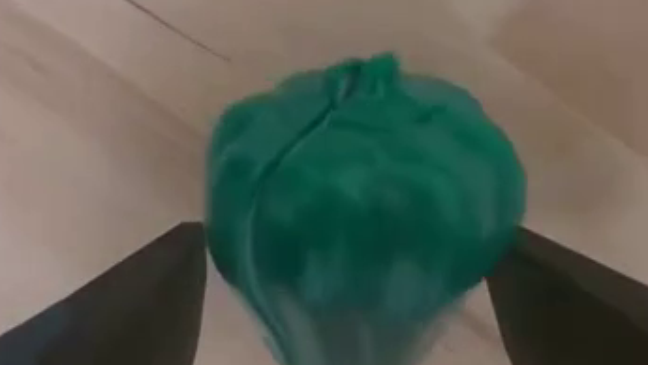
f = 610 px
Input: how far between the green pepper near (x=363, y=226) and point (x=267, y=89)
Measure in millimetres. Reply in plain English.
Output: Estimated: 44mm.
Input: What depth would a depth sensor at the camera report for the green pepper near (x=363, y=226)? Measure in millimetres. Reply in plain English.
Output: The depth is 85mm.
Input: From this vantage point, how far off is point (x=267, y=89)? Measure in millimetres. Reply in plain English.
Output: It's 118mm away.
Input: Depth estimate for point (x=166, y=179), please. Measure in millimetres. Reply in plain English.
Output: That's 126mm.
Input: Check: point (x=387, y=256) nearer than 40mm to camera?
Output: No.
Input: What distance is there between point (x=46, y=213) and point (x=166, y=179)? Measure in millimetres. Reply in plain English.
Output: My estimate is 29mm.
